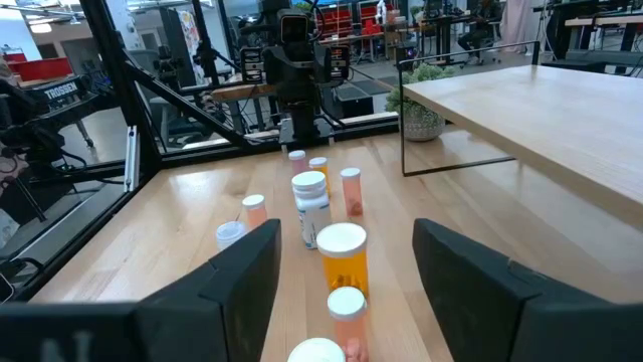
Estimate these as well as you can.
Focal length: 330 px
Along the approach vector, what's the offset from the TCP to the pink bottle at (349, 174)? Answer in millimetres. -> Close to 307 mm.
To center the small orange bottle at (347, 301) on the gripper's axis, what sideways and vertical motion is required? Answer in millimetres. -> You'd move 9 mm to the right and 103 mm down.
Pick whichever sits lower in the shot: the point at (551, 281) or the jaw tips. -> The point at (551, 281) is lower in the shot.
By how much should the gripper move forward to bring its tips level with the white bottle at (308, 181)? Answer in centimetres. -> 25 cm forward.
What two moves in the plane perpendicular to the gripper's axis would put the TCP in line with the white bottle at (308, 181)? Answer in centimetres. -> The sideways and vertical offset from the gripper's axis to the white bottle at (308, 181) is 2 cm to the left and 7 cm down.
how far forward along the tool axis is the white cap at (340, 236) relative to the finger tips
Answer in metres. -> 0.16 m forward.
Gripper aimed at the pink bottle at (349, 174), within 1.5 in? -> nope
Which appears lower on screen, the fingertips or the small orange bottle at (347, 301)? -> The small orange bottle at (347, 301) is lower in the shot.
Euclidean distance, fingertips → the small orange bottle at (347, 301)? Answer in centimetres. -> Close to 14 cm.
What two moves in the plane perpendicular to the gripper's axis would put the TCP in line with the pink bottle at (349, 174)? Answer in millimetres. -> To line the gripper up with the pink bottle at (349, 174) in its own frame, it should move 28 mm to the right and 86 mm down.
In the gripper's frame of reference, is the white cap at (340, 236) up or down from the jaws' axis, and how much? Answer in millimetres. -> The up/down offset of the white cap at (340, 236) from the tool axis, in gripper coordinates, is 94 mm down.
